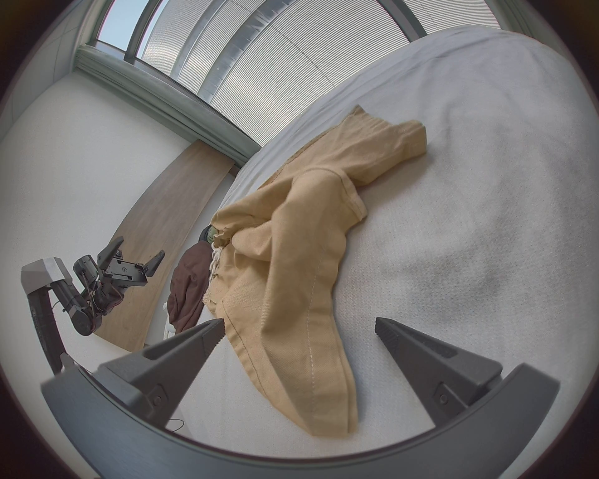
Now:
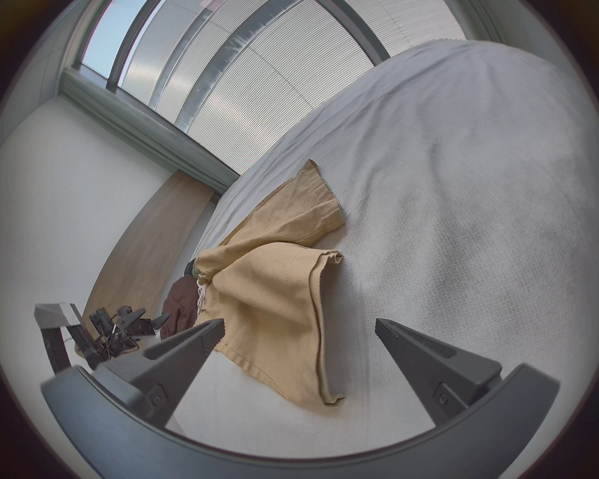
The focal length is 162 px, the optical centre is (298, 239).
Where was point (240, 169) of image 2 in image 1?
[262, 141]
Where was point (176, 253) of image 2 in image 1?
[191, 222]
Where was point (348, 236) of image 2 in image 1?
[436, 163]
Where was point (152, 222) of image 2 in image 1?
[168, 190]
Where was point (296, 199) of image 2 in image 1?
[345, 141]
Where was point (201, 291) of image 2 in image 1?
[215, 254]
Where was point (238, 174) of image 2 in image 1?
[260, 145]
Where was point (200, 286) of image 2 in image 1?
[215, 249]
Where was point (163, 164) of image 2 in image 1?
[182, 133]
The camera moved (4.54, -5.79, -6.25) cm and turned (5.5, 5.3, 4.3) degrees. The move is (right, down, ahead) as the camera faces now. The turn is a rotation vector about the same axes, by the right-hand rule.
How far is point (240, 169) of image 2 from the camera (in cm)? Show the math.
Same point in image 1: (262, 141)
Lens distortion: too large to triangulate
Depth ~ 127.7 cm
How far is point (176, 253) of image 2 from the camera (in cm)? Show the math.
Same point in image 1: (191, 222)
Lens distortion: too large to triangulate
Depth ~ 91.4 cm
